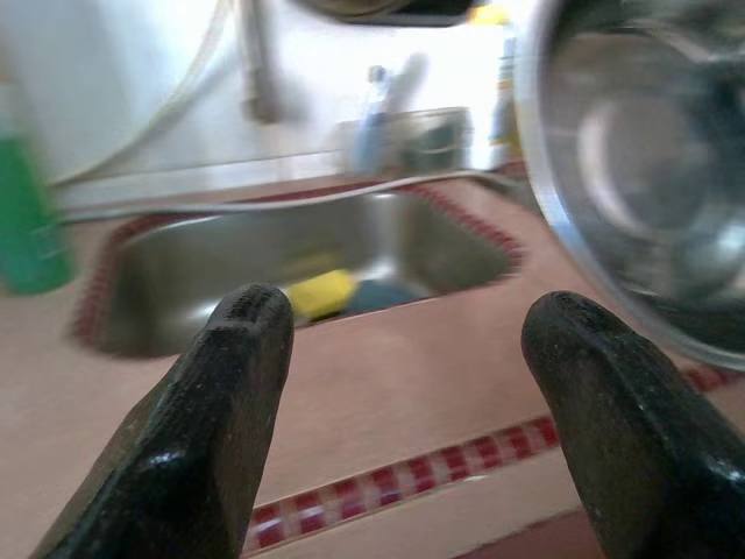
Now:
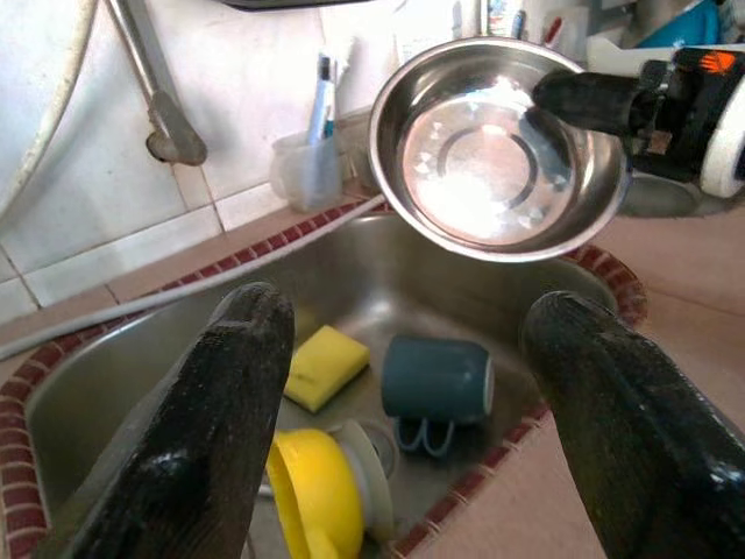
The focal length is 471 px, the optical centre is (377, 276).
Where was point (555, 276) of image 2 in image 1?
[494, 264]
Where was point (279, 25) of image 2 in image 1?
[364, 36]
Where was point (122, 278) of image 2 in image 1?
[205, 192]
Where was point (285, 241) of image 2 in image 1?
[321, 195]
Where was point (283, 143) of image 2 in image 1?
[344, 125]
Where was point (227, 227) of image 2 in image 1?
[290, 178]
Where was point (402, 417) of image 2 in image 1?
hidden
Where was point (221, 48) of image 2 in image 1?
[314, 47]
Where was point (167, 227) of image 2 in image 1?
[246, 166]
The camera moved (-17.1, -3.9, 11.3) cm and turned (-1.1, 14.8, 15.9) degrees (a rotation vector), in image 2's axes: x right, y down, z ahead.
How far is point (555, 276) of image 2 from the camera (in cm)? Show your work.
Same point in image 1: (494, 264)
Lens distortion: small
Corrected for the turn = (494, 264) rotated by (1.1, -14.8, -15.9) degrees = (363, 241)
Disparity in x = 363 - 555 = -192 px
Pixels from centre = 363 - 377 = -14 px
Depth = (focal length * move right - pixels from centre * move ahead) / disparity = (471 * (-17.1) - (-14) * 11.3) / (-192) = (-8054.1 - (-158.2)) / (-192) = -7895.9 / (-192) = 41.1 cm
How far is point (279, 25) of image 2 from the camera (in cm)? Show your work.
Same point in image 1: (364, 36)
Lens distortion: small
Corrected for the turn = (364, 36) rotated by (1.1, -14.8, -15.9) degrees = (166, 41)
Disparity in x = 166 - 279 = -113 px
Pixels from centre = 166 - 377 = -211 px
Depth = (focal length * move right - pixels from centre * move ahead) / disparity = (471 * (-17.1) - (-211) * 11.3) / (-113) = (-8054.1 - (-2384.3)) / (-113) = -5669.8 / (-113) = 50.2 cm
